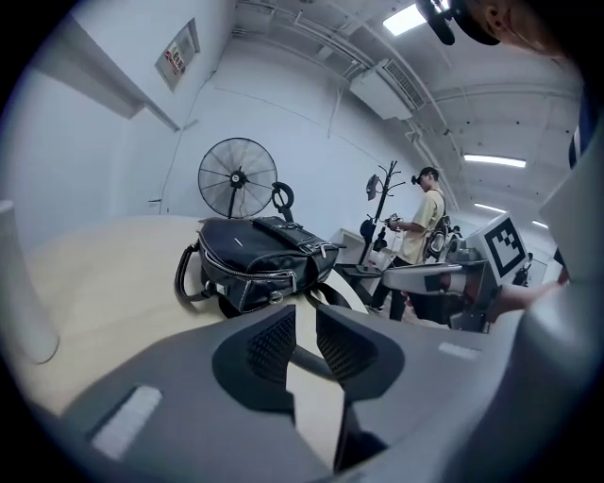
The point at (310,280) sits 29.4 centimetres from the camera.
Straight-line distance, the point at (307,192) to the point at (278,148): 65.0 centimetres.
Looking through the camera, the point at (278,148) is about 150.9 centimetres away.
